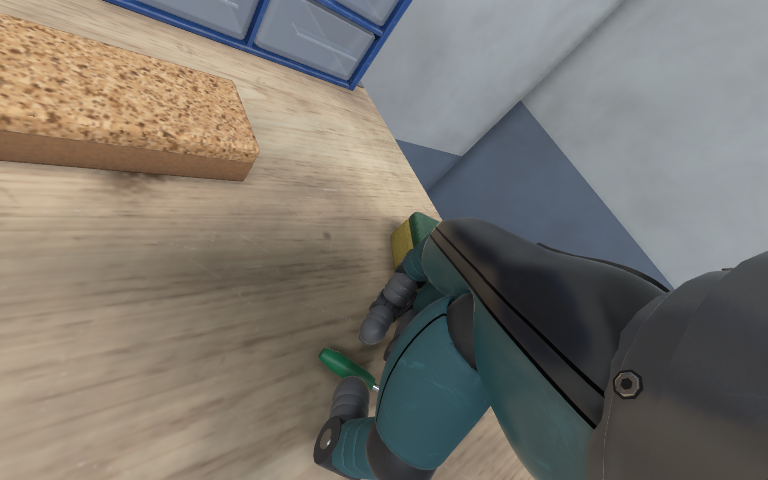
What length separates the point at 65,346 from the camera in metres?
0.12

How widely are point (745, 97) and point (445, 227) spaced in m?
0.79

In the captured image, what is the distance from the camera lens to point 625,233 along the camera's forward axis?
0.71m

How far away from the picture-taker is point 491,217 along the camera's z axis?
3.007 ft

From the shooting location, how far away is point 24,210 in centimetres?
13.8

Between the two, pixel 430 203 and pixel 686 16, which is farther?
pixel 686 16

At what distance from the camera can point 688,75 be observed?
637 mm

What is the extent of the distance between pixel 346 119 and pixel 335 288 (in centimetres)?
19.9

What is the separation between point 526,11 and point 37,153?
721 mm

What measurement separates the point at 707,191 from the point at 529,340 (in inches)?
31.49

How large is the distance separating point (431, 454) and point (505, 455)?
6.37 inches

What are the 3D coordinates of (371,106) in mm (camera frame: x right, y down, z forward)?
(-14, -154, 396)

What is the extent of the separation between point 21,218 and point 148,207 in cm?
4.4

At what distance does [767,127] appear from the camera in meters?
0.57

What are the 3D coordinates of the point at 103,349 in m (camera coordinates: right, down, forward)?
(-0.104, 0.041, 0.128)

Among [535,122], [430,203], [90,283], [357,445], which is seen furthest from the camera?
[535,122]

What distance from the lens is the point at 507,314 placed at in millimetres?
71

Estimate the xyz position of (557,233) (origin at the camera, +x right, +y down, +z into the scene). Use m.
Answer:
(0.405, -0.015, 0.803)

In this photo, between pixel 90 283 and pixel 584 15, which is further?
pixel 584 15

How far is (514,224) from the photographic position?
2.866ft

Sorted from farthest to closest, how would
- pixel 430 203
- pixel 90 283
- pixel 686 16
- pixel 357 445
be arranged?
1. pixel 686 16
2. pixel 430 203
3. pixel 90 283
4. pixel 357 445

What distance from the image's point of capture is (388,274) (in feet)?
0.81

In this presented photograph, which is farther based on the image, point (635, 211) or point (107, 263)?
point (635, 211)
